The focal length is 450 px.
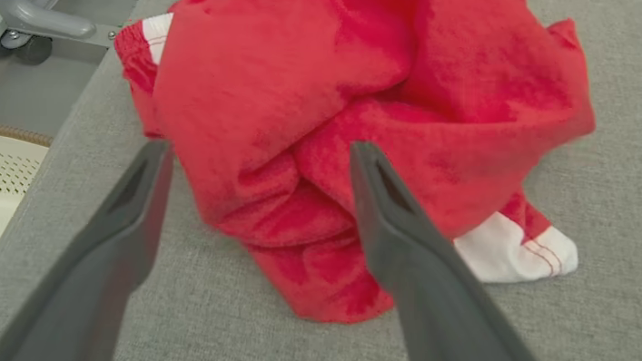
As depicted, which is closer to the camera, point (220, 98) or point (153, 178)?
point (153, 178)

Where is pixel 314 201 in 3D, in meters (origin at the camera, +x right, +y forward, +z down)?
(-0.003, 0.179, 0.008)

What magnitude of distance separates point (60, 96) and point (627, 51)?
71.8 cm

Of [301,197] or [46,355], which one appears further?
[301,197]

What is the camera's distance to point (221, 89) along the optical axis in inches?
6.18

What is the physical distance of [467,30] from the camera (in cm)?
17.1

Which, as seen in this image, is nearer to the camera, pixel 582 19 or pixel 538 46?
pixel 538 46

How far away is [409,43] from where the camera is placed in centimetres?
18.1

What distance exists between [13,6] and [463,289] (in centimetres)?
80.9

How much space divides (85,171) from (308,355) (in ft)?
0.502

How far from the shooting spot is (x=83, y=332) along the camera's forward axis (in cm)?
6.3

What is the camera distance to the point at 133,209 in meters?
0.081

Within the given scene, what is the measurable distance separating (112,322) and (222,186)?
8.6cm

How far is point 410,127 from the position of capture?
0.556 feet

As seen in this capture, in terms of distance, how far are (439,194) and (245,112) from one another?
0.250 ft

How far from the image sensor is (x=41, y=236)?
0.217m

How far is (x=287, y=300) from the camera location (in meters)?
0.189

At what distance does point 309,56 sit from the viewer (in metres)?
0.164

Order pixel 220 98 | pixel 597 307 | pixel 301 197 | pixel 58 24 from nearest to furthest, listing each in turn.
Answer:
1. pixel 220 98
2. pixel 301 197
3. pixel 597 307
4. pixel 58 24

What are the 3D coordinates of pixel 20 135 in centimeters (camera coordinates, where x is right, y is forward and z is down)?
(-36.8, 49.2, -5.3)

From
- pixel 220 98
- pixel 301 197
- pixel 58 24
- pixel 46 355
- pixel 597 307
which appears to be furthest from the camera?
pixel 58 24

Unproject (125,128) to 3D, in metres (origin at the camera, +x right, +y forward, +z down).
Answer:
(-0.114, 0.247, -0.030)

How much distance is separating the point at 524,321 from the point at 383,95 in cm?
11.2
